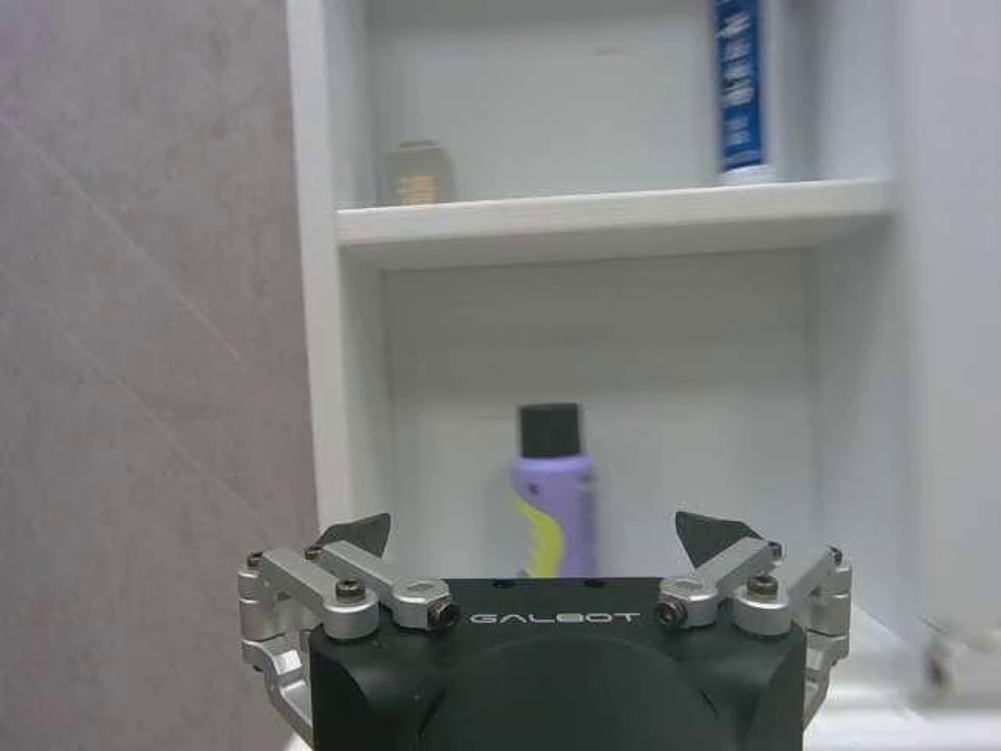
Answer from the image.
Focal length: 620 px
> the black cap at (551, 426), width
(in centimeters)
About 3.2 centimeters across.
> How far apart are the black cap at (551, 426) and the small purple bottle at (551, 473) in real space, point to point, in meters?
They're about 0.025 meters apart.
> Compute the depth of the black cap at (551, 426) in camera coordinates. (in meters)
Somewhere near 0.326 meters.
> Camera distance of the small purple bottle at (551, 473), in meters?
0.321 meters, roughly.
